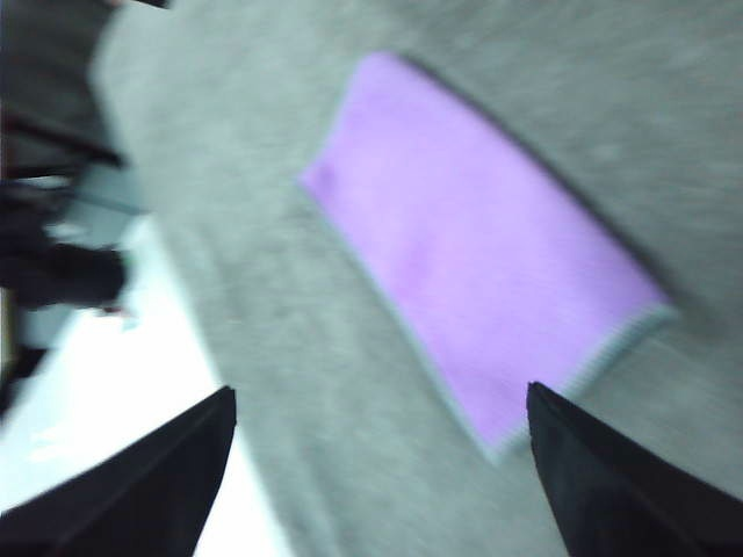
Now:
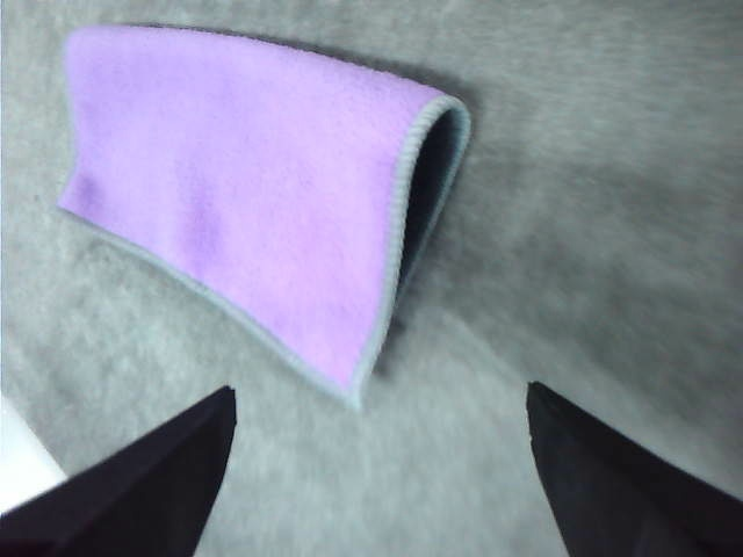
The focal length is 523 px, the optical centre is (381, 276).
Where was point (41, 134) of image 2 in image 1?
[290, 98]
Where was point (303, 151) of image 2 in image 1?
[526, 264]
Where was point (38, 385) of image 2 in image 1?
[212, 289]
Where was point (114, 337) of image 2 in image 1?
[297, 293]
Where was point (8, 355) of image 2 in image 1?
[191, 251]
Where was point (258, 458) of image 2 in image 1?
[386, 444]
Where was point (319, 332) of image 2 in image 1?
[484, 396]
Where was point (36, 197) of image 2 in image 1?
[270, 145]
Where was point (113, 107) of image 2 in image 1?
[376, 131]
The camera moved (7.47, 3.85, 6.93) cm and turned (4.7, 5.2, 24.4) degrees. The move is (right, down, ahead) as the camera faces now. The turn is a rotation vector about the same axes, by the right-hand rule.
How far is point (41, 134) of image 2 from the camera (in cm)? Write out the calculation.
Match in image 1: (290, 98)
Lens distortion: small
With the camera's turn undone = (290, 98) rotated by (-4.7, -5.2, -24.4) degrees = (187, 203)
Disparity in x = 187 − 41 = 146 px
Pixels from centre = 187 − 381 = -194 px
Depth = (focal length × move right − pixels from centre × move ahead) ÷ disparity = (523 × 7.47 − (-194) × 6.93) ÷ 146 = (3906.81 − (-1344.42)) ÷ 146 = 5251.23 ÷ 146 = 36.0 cm
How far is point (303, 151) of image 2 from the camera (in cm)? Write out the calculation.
Match in image 1: (526, 264)
Lens distortion: small
With the camera's turn undone = (526, 264) rotated by (-4.7, -5.2, -24.4) degrees = (469, 258)
Disparity in x = 469 − 303 = 166 px
Pixels from centre = 469 − 381 = 88 px
Depth = (focal length × move right − pixels from centre × move ahead) ÷ disparity = (523 × 7.47 − 88 × 6.93) ÷ 166 = (3906.81 − 609.84) ÷ 166 = 3296.97 ÷ 166 = 19.9 cm
